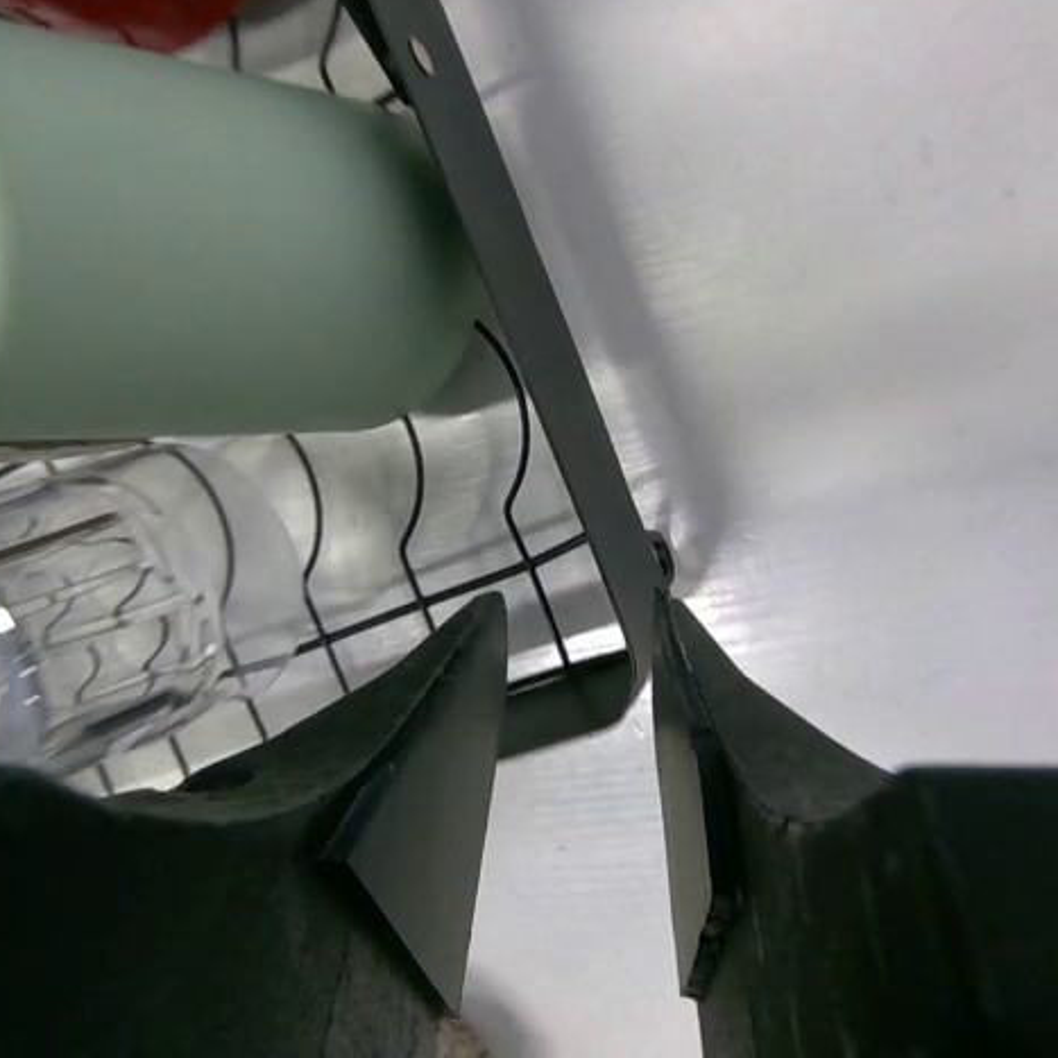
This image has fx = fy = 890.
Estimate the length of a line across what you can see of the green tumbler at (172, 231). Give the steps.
Physical size ≈ 6.6 cm
Endpoints: (172, 60), (172, 433)
Size in pixels = 433 - 60 = 373 px
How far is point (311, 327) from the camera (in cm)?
17.9
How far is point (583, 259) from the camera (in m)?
0.25
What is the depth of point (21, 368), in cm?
12.9
